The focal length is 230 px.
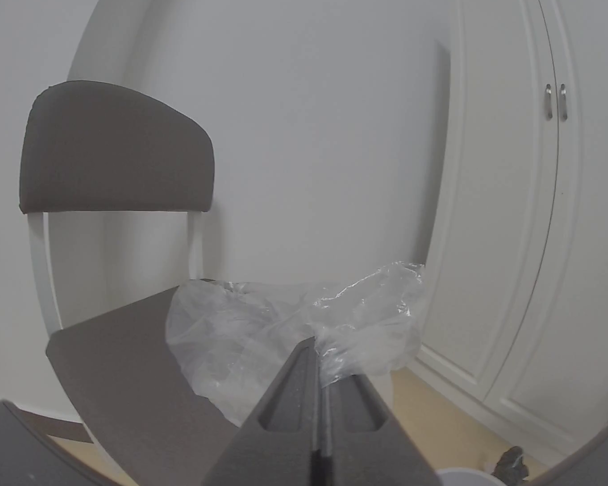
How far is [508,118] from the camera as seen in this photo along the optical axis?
0.493 metres

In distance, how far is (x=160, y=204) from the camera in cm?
38.7

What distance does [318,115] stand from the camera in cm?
70.1

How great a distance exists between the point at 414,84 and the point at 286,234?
0.877 meters

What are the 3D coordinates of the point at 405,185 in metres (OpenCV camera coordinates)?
(0.442, -0.249, 0.931)

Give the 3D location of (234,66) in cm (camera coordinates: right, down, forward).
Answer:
(-21.6, -51.5, 55.3)

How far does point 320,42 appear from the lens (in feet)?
2.056

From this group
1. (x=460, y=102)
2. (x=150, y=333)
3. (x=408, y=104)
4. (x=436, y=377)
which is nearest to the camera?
(x=150, y=333)

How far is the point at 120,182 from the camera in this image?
0.993 feet

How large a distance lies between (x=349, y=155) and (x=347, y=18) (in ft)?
1.855

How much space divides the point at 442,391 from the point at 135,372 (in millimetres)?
979

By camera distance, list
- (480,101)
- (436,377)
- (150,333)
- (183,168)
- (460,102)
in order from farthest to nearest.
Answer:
(436,377)
(460,102)
(480,101)
(183,168)
(150,333)

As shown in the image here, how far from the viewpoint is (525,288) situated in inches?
19.07

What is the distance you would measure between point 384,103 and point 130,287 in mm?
1095

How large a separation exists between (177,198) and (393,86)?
2.999 ft

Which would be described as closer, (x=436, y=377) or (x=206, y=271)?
(x=206, y=271)

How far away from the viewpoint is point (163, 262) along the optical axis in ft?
2.005

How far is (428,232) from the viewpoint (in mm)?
1067

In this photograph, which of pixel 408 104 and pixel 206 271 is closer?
pixel 206 271

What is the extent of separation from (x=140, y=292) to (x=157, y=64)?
2.132 feet

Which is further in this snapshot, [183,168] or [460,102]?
[460,102]

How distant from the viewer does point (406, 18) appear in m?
0.718

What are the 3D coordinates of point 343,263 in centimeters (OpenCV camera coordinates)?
(15.4, 8.1, 89.5)
